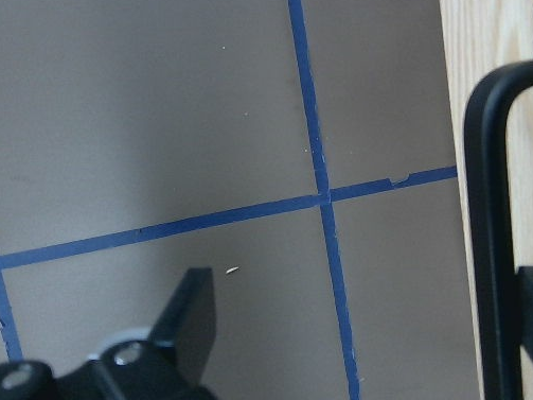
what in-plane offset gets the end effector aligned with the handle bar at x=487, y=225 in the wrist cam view 3 centimetres right and 3 centimetres up.
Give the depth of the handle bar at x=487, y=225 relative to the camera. 14 centimetres.
